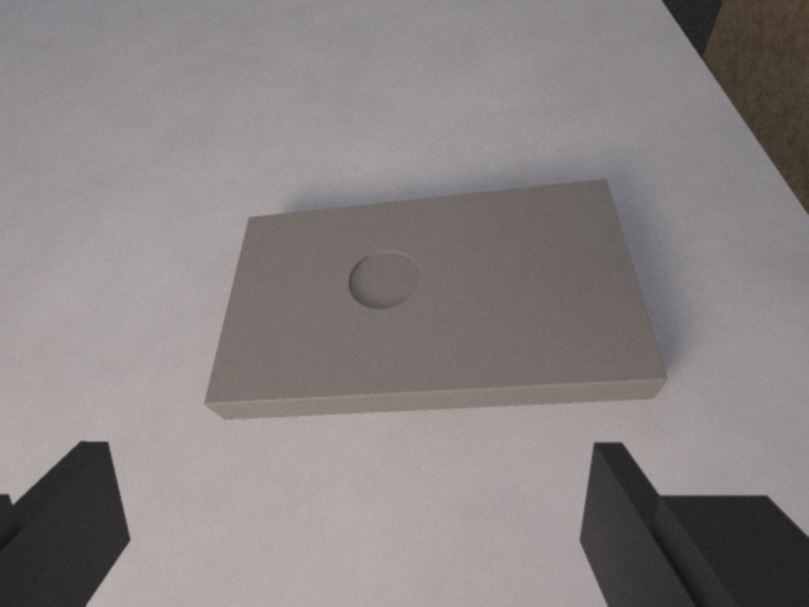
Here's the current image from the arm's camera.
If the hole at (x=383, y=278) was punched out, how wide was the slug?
1.5 inches
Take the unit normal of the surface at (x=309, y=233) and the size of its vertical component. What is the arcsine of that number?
90 degrees
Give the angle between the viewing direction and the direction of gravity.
34 degrees
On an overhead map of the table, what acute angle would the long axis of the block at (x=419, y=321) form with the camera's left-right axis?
0 degrees
